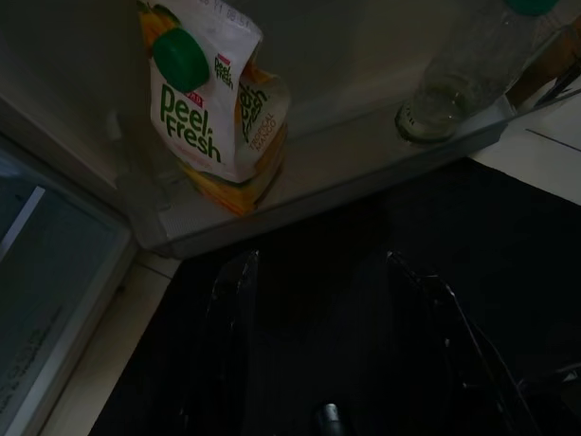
Prompt: Which is closer: the Peel Fresh juice carton at [213, 115], pixel [218, 226]?
Response: the Peel Fresh juice carton at [213, 115]

Prompt: Can you tell how far pixel [189, 87] is from the camera?
Response: 19.0 centimeters

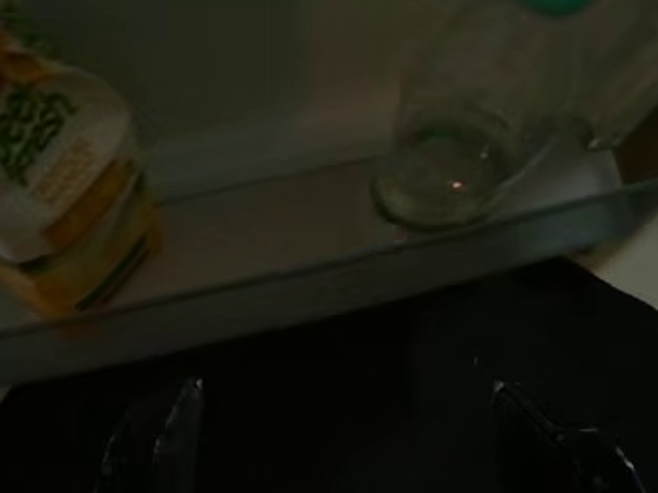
Prompt: Which is closer: pixel [540, 4], pixel [407, 154]?
Response: pixel [540, 4]

Prompt: Can you tell how far pixel [507, 437] is from the camera?
Response: 10.0 centimeters

